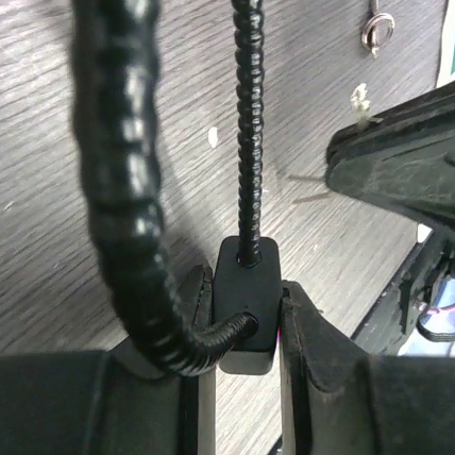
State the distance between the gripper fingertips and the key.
125 millimeters
